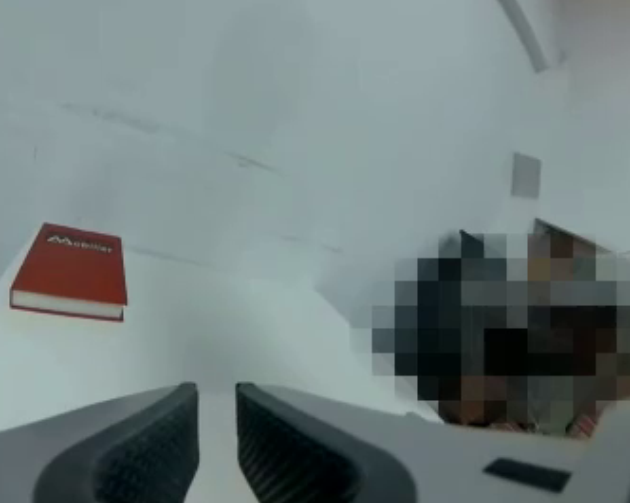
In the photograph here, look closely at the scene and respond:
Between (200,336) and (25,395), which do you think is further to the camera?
(200,336)

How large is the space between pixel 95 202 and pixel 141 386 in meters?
0.411

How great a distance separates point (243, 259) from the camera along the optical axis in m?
0.729

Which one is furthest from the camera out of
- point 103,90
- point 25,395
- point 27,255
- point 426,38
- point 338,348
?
point 426,38

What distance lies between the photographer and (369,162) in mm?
832

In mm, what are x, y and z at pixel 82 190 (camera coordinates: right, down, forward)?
(-457, -127, 437)

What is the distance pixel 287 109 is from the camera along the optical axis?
24.76 inches

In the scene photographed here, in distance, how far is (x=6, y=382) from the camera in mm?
162

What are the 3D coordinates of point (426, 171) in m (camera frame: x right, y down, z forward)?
(0.386, -0.265, 0.993)

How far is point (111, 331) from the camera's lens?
1.047ft

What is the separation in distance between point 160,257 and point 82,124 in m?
0.342

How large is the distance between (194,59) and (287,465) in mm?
638

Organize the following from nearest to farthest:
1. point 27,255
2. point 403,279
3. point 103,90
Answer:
point 27,255 < point 103,90 < point 403,279

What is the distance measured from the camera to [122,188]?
1.598 feet

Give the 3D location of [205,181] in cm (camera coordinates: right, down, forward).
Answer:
(-23.5, -15.9, 58.7)

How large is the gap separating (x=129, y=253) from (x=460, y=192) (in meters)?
1.197

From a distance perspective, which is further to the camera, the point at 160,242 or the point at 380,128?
the point at 380,128

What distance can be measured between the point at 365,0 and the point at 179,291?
33.30 inches

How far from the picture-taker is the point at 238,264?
2.382 feet

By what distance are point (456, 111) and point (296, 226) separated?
0.727 meters

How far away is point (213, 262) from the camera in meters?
0.684

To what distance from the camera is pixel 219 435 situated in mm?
279

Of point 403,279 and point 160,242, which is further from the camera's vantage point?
point 403,279
